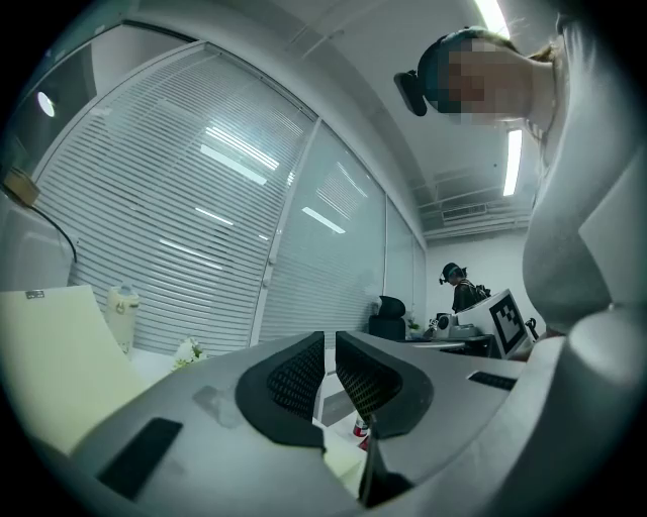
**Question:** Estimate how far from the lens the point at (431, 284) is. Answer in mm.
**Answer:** 2826 mm

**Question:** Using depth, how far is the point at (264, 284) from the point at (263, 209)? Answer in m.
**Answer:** 0.334 m

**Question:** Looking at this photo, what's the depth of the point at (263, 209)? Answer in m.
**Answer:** 0.645 m

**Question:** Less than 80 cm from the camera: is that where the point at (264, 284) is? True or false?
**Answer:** true

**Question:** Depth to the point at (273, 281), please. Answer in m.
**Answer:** 0.646 m

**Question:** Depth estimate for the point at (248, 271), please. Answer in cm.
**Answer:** 57.4 cm

